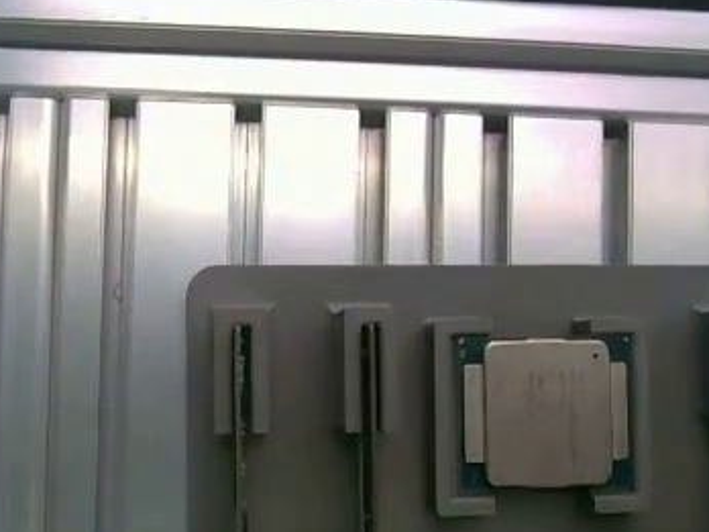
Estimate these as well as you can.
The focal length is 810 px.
<question>To fix the centring error on the square silver processor, should the camera be rotated left or right?</question>
<answer>Right.</answer>
<question>To put the square silver processor dead centre, is aiming the camera a bit more to the left the correct fix?</question>
<answer>No.</answer>
